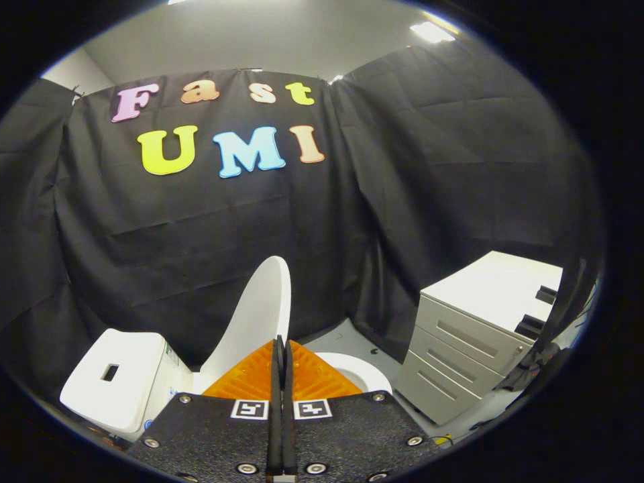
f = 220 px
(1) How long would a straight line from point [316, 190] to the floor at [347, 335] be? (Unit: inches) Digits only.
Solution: 38.0
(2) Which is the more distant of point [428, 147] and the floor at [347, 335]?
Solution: floor at [347, 335]
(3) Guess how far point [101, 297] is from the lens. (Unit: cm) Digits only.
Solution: 58.7
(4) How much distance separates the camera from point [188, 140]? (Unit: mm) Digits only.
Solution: 874
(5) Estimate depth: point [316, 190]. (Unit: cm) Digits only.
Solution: 124.0
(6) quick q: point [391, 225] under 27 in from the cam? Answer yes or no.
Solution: No.
